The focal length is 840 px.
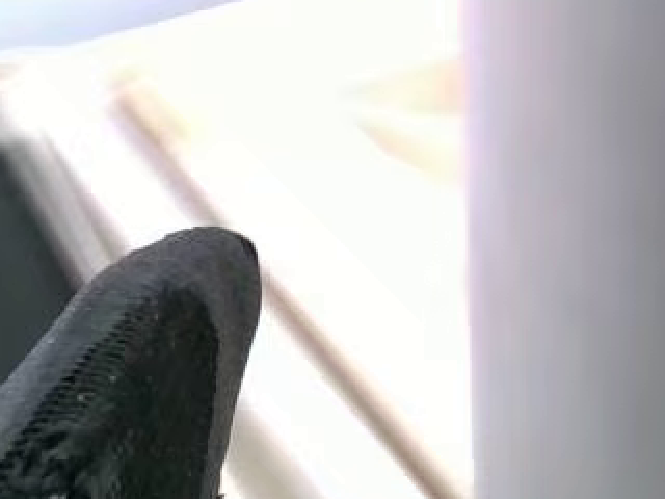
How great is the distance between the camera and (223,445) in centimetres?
8.8

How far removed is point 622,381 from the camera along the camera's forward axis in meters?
0.072

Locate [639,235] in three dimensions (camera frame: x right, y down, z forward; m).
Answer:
(0.017, -0.001, 0.046)

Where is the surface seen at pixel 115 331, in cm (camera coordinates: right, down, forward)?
(-1.8, 0.7, 7.3)

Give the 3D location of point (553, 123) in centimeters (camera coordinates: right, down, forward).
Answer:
(1.8, -1.0, 6.8)

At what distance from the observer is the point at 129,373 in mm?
71

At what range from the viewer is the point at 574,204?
0.048 m

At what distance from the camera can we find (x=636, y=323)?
0.162 feet

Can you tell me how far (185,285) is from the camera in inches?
3.29

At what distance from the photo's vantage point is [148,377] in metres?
0.074

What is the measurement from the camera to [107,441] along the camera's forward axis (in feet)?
0.221

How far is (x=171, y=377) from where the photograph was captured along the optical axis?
0.077m
